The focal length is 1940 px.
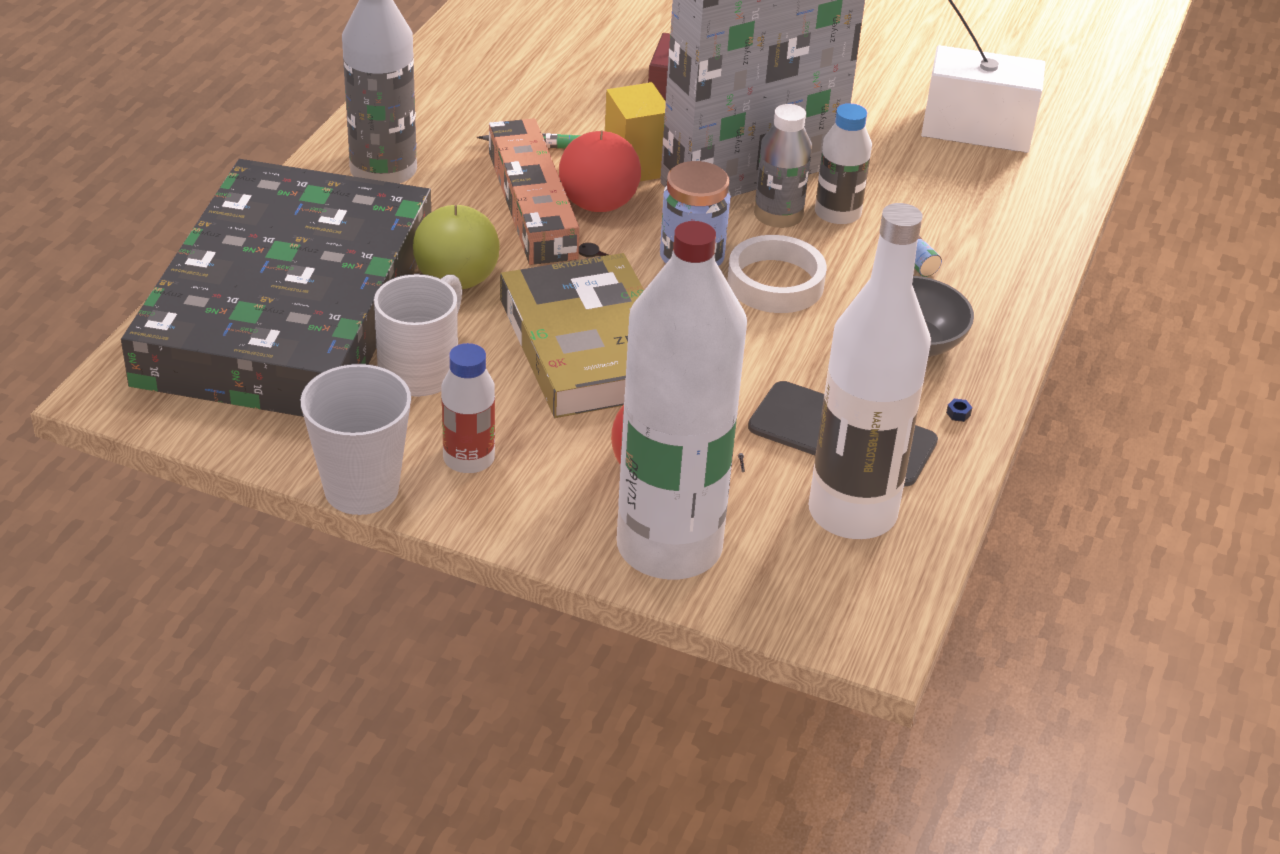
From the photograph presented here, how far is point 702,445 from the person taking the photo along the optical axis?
1472 millimetres

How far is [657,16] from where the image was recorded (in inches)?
88.48

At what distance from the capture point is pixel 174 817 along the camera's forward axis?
2272 mm

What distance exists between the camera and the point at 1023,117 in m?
2.038

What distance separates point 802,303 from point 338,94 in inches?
72.74

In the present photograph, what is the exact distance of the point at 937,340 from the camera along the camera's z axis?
5.934 ft

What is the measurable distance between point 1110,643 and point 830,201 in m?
0.911

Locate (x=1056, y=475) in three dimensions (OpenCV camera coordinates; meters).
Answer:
(0.602, 0.070, 2.800)

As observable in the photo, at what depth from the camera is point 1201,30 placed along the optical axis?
149.90 inches

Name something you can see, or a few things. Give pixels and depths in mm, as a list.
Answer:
- jar [695,201]: 1815 mm
- cup [362,457]: 1548 mm

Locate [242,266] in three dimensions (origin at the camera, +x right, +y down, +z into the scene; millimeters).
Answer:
(-361, -146, 1757)

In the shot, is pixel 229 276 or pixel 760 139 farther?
pixel 760 139

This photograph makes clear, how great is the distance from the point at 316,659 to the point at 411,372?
86.7cm

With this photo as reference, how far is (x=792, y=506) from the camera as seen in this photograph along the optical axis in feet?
5.364

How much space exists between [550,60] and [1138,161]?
1615 millimetres

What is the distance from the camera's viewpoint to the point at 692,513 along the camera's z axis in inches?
59.74

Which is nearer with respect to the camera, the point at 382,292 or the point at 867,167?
the point at 382,292

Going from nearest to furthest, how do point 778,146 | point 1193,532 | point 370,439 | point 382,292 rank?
point 370,439 < point 382,292 < point 778,146 < point 1193,532
